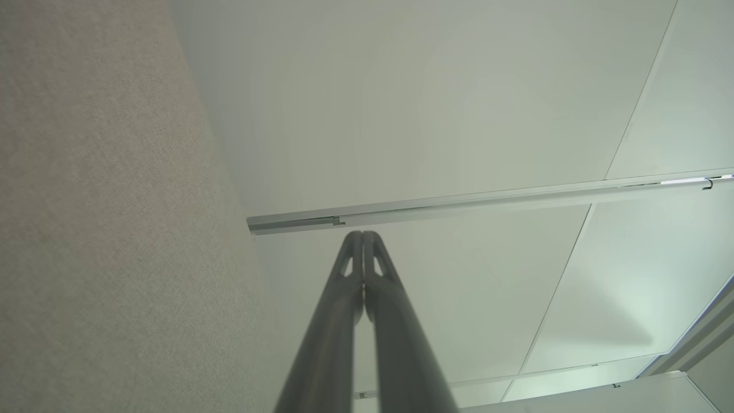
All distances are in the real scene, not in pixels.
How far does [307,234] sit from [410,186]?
312mm

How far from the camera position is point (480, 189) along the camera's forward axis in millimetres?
744

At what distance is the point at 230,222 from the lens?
14.05 inches

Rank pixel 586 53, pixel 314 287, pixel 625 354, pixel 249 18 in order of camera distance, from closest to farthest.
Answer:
1. pixel 249 18
2. pixel 586 53
3. pixel 314 287
4. pixel 625 354

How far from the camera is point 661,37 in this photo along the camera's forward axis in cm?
56.0

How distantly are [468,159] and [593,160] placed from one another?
1.118ft

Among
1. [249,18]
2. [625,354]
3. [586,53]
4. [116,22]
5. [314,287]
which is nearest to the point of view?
[116,22]

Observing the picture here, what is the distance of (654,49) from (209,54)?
927 millimetres

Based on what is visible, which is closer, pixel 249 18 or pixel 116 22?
pixel 116 22

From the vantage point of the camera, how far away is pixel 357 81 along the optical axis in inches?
22.45

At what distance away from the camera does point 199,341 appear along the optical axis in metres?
0.251

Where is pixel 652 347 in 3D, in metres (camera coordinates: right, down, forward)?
(1.334, 0.600, 1.225)

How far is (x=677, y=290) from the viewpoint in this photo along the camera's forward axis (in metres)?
1.064

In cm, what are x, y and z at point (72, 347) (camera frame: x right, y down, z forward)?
(-15.6, 6.9, 14.0)

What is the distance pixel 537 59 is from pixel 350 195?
19.87 inches

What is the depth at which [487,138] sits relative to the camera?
665 millimetres

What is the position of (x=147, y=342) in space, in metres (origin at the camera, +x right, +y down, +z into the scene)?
(-0.154, 0.087, 0.191)

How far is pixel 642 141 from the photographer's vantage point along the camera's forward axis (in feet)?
2.272

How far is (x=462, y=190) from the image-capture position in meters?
0.743

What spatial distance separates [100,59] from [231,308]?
10.01 inches

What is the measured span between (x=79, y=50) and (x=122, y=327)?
6.97 inches

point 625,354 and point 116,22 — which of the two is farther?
point 625,354

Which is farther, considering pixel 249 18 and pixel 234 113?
pixel 234 113
